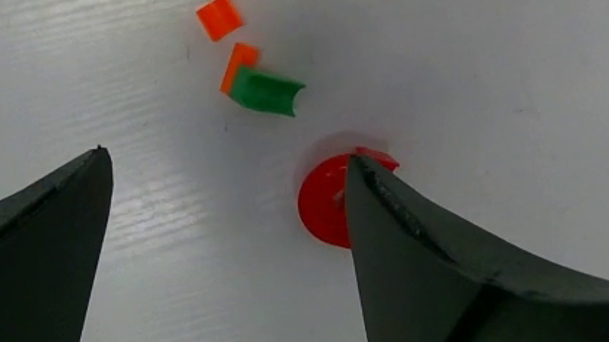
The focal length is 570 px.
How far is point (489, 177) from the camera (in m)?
0.28
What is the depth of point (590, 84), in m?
0.28
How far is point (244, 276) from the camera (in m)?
0.28
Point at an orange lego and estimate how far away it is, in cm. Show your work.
Location: (219, 16)
Edges: (203, 27), (236, 7)
Apparent span = sqrt((236 - 203)**2 + (27 - 7)**2) = 39 px
Physical span ~ 1.7 cm
Depth = focal length * physical span / apparent span = 570 * 1.7 / 39 = 24.8 cm
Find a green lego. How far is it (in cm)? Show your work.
Location: (262, 91)
Edges: (261, 110), (271, 75)
Apparent span = sqrt((271 - 261)**2 + (110 - 75)**2) = 36 px
Physical span ~ 1.6 cm
Depth = focal length * physical span / apparent span = 570 * 1.6 / 36 = 25.3 cm
